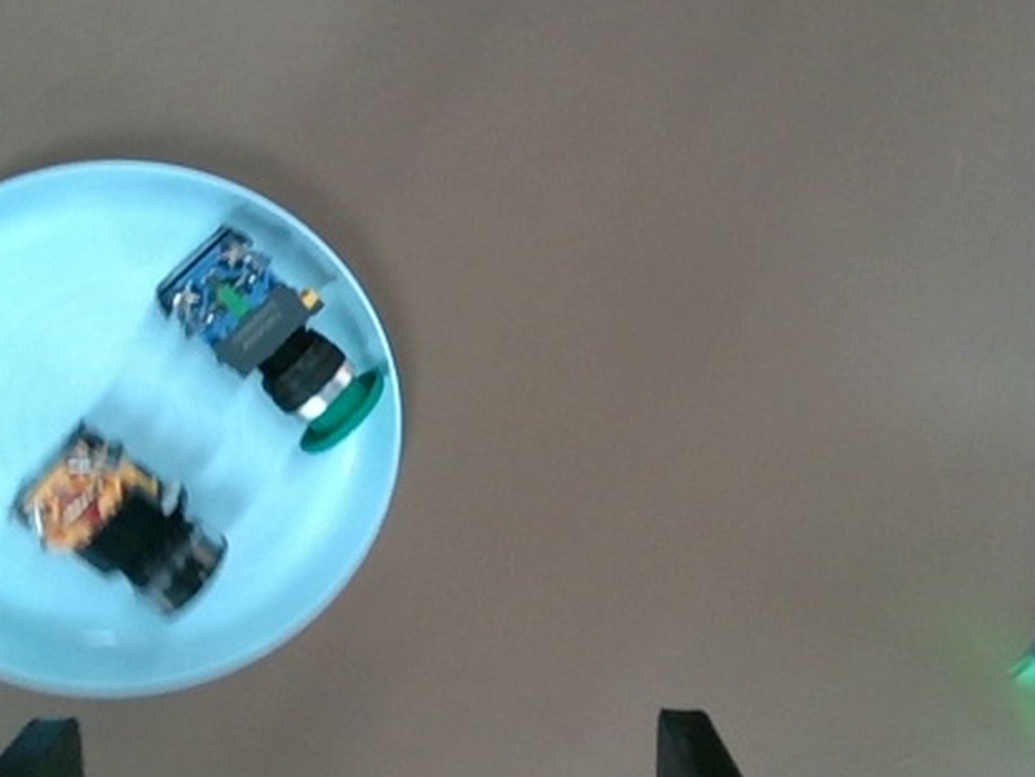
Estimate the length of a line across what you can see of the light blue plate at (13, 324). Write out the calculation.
Physical span ≈ 18.4 cm
Edges: (110, 164), (110, 695)
Apparent span = 695 − 164 = 531 px
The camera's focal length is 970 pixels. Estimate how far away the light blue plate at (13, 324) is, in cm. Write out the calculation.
Distance = focal length × physical span / apparent span = 970 × 18.4 / 531 = 33.6 cm
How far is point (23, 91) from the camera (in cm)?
30.5
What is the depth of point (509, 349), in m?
0.376
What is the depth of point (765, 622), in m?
0.446
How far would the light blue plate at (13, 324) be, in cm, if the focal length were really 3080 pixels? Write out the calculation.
Distance = focal length × physical span / apparent span = 3080 × 18.4 / 531 = 106.7 cm
